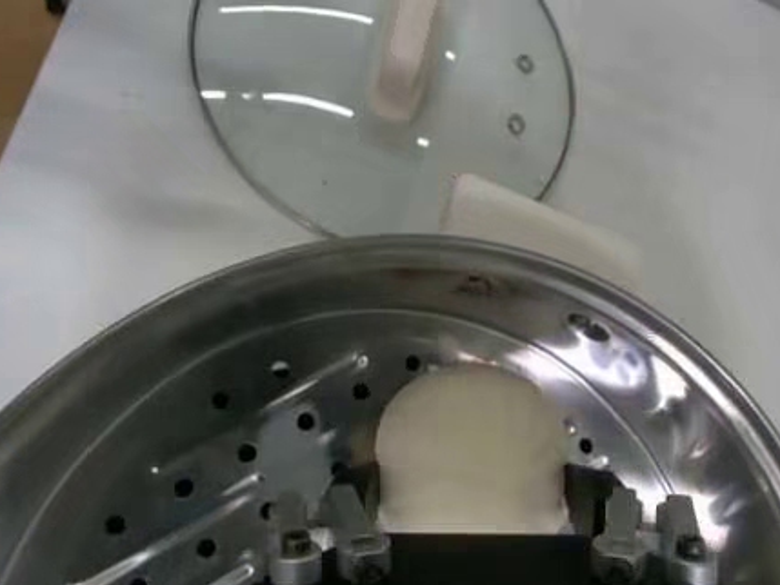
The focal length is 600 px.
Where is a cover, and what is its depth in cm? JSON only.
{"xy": [293, 135], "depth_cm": 40.5}
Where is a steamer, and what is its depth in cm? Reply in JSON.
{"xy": [731, 473], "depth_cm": 24.1}
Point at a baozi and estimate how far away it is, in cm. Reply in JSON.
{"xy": [468, 451], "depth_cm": 22.4}
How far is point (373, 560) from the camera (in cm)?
14.4
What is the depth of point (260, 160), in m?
0.395
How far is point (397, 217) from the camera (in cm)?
41.2
